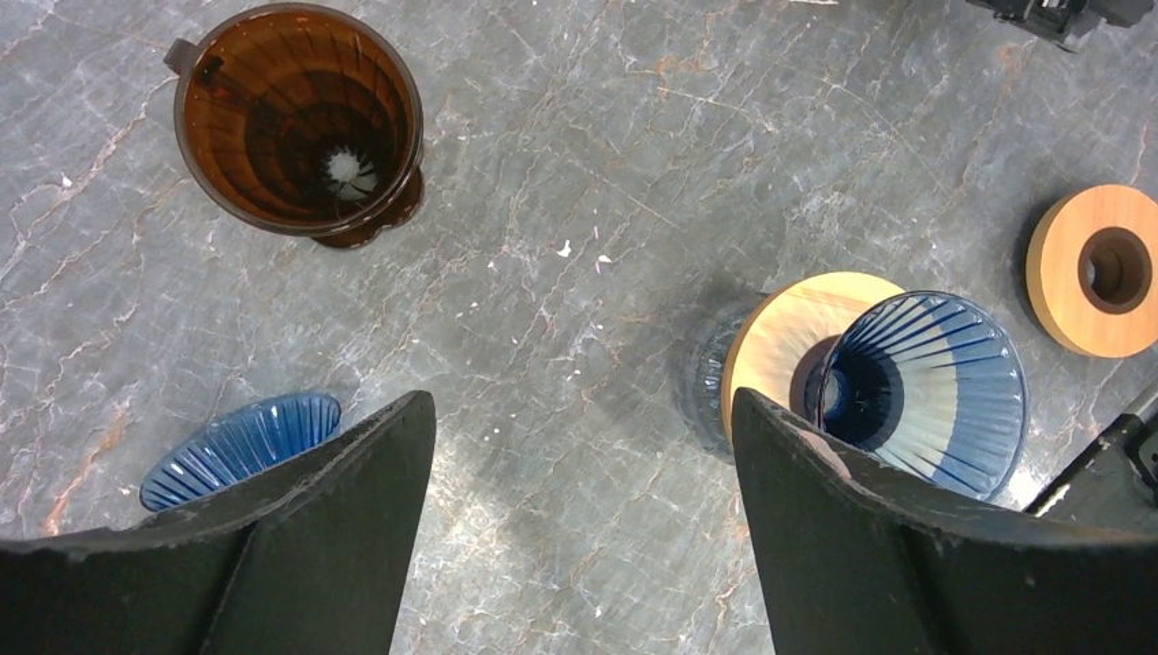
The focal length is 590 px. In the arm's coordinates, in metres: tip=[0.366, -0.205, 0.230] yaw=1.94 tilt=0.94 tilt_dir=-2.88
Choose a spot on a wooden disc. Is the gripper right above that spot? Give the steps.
Wooden disc: pixel (1095, 235)
Going straight down, the gripper lands at: (533, 377)
Gap right in the picture ≈ 0.384 m
Gap up in the picture ≈ 0.093 m
Picture right, in the arm's axes = (cos(yaw), sin(yaw)) = (cos(1.94), sin(1.94)) = (-0.361, 0.933)
Picture up, in the arm's axes = (-sin(yaw), cos(yaw)) = (-0.933, -0.361)
Move = gap right · picture right + gap up · picture up = 0.384 · (-0.361, 0.933) + 0.093 · (-0.933, -0.361) = (-0.225, 0.325) m
Goal = tip + move = (0.366, -0.205) + (-0.225, 0.325) = (0.141, 0.120) m
Distance to move = √((-0.225)² + 0.325²) = 0.395 m
Lined up (within 0.02 m)? 0.395 ≥ 0.02, so no
